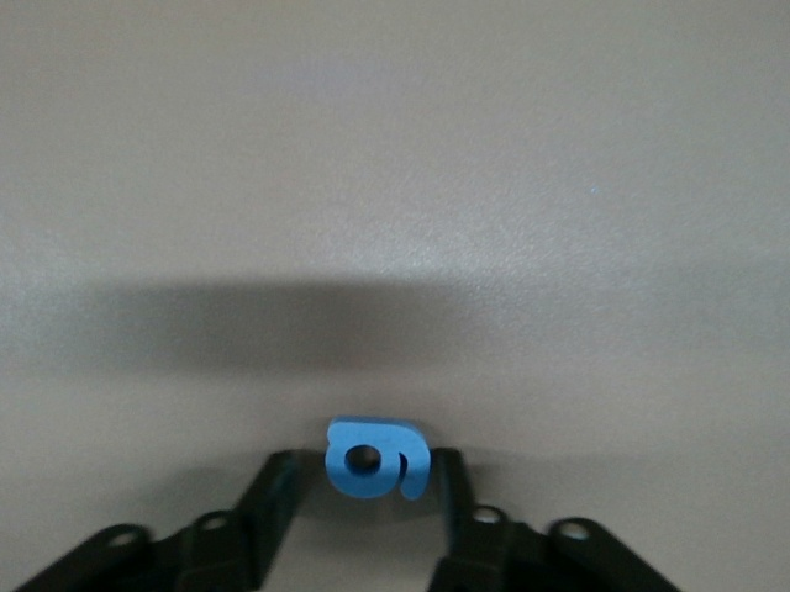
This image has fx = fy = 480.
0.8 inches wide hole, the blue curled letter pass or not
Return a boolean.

False

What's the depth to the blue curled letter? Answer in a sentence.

The depth is 5.8 inches.

